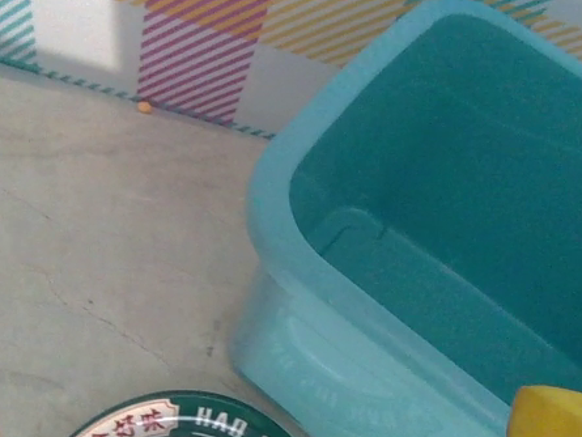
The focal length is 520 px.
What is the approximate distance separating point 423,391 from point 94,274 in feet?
0.764

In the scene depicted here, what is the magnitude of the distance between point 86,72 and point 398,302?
0.319 metres

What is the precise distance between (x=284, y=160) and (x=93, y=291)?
19.6 cm

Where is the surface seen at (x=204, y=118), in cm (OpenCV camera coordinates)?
(-7.8, -9.0, 45.9)

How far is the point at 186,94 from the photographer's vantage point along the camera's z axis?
438mm

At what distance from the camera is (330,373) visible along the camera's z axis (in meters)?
0.244

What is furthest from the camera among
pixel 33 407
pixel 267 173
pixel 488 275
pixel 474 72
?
pixel 488 275

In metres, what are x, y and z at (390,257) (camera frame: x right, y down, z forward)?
(0.078, 0.031, 0.417)

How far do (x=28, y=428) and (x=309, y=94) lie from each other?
1.030 feet

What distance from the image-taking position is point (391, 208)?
0.420 meters

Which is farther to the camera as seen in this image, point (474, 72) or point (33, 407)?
point (474, 72)

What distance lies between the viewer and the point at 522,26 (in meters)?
0.300

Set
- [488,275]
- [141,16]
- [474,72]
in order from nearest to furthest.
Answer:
[474,72], [141,16], [488,275]

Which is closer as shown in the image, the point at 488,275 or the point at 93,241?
the point at 93,241

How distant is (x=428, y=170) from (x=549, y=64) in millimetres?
108

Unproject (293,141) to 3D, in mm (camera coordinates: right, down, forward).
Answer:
(1, -31, 209)

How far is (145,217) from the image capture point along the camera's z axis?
0.373m

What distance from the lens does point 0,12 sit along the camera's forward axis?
0.385 metres

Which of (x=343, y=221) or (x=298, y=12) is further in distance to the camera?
(x=343, y=221)

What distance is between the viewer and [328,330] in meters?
0.205

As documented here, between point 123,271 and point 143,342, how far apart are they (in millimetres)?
52

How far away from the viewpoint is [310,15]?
369mm

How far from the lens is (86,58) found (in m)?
0.415
